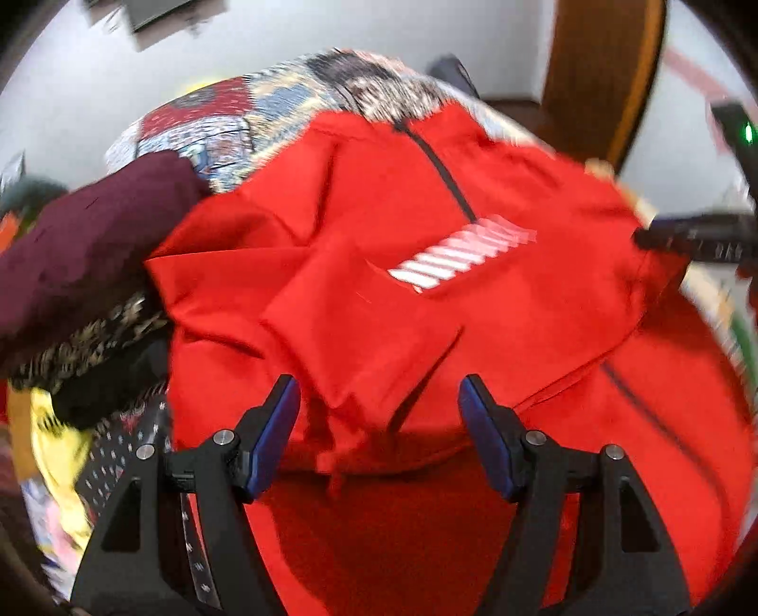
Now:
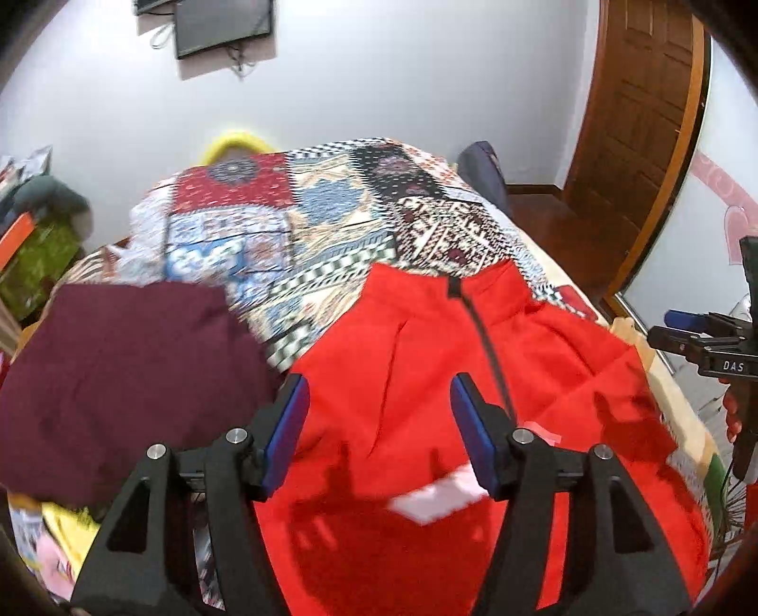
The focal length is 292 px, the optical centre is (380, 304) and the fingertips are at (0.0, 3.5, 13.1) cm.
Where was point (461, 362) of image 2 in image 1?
[408, 174]
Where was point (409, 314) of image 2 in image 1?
[349, 143]
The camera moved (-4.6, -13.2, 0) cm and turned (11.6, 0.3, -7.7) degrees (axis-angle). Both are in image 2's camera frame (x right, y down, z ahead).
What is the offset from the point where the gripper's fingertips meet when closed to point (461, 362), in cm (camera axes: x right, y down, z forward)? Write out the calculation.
In image 1: (408, 174)
Lens distortion: too large to triangulate
Depth by eye ≈ 29.2 cm
Right of the camera ≈ 8.5 cm
Down from the camera ≈ 6.1 cm
Offset = (right, down, depth) − fingertips = (8.5, 6.1, 29.2) − (0.0, 3.5, 13.1) = (8.5, 2.6, 16.1) cm
Would the fingertips close on that exact spot? no
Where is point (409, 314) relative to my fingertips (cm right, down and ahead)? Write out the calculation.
In image 1: (349, 143)
Lens distortion: too large to triangulate
Depth by eye ≈ 30.2 cm
Right of the camera = (x − centre x) × depth ÷ focal length = (409 − 380) × 30.2 ÷ 292 = 3.0 cm
Down from the camera = (y − centre y) × depth ÷ focal length = (314 − 304) × 30.2 ÷ 292 = 1.0 cm
Offset = (right, down, depth) − fingertips = (3.0, 1.0, 30.2) − (0.0, 3.5, 13.1) = (3.0, -2.5, 17.1) cm
Would the fingertips close on that exact spot? no
